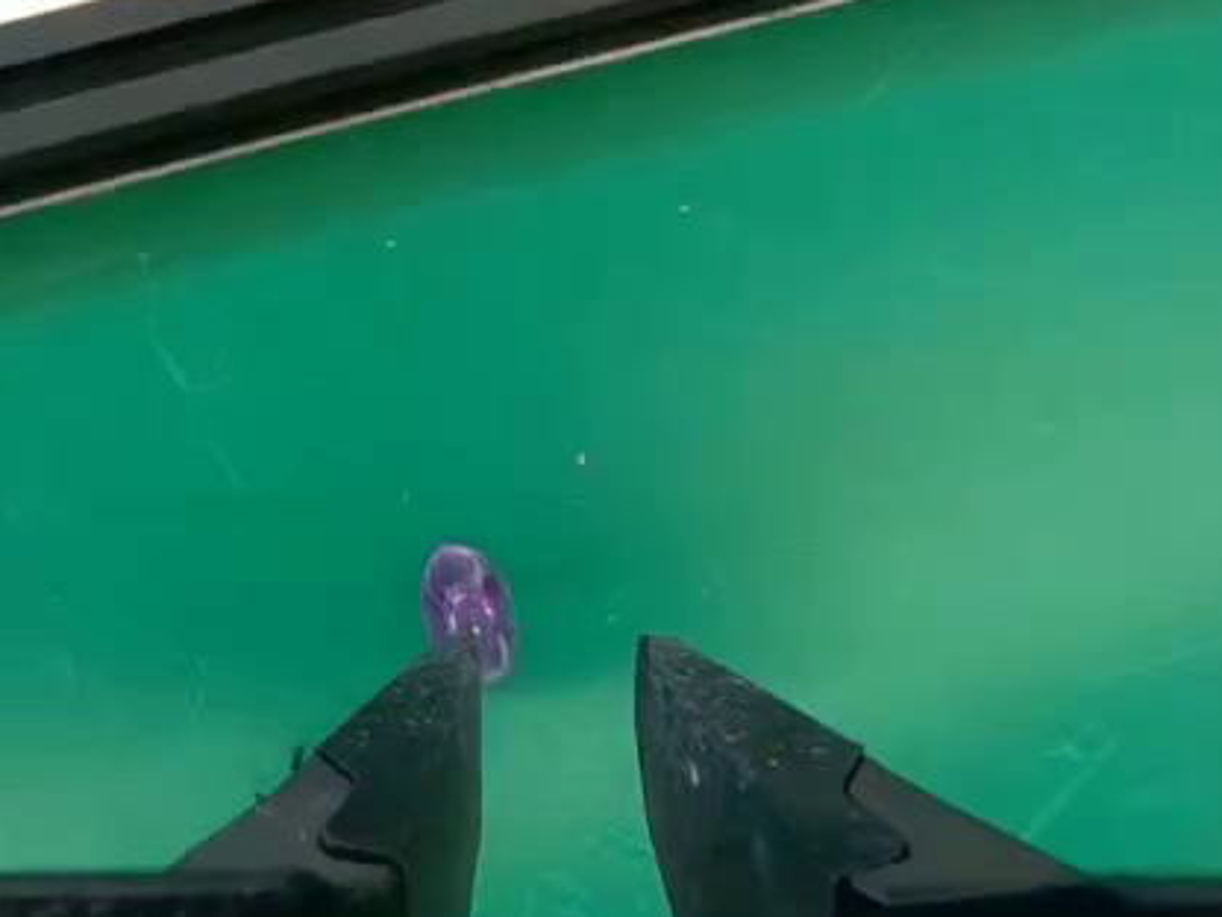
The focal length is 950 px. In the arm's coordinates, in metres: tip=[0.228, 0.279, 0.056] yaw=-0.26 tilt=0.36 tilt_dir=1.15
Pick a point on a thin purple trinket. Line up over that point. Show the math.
Thin purple trinket: at (462, 586)
Spot straight below the gripper: (514, 620)
Offset right in the picture: about -0.009 m
Offset up in the picture: about 0.006 m
Picture right, in the arm's axes = (cos(yaw), sin(yaw)) = (cos(-0.26), sin(-0.26)) = (0.966, -0.257)
Picture up, in the arm's axes = (-sin(yaw), cos(yaw)) = (0.257, 0.966)
Move = offset right * picture right + offset up * picture up = -0.009 * (0.966, -0.257) + 0.006 * (0.257, 0.966) = (-0.007, 0.008) m
Target = tip + move = (0.228, 0.279) + (-0.007, 0.008) = (0.221, 0.287) m
Length of the move = sqrt((-0.007)^2 + 0.008^2) = 0.011 m
Lined up before moving (within 0.02 m)? 0.011 < 0.02, so yes
